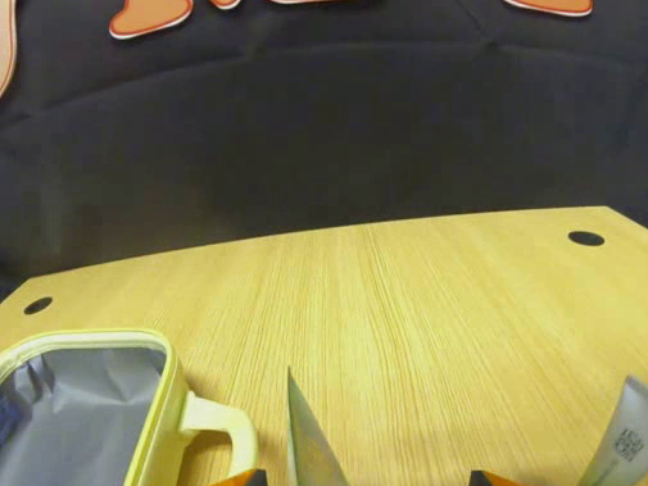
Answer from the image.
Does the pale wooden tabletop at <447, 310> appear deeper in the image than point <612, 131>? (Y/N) N
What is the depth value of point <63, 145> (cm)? 57.2 centimeters
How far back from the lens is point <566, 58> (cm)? 49.6 centimeters
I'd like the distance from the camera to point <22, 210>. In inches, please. 24.9 inches
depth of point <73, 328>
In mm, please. 491 millimeters
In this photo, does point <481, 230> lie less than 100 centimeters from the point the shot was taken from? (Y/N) Y
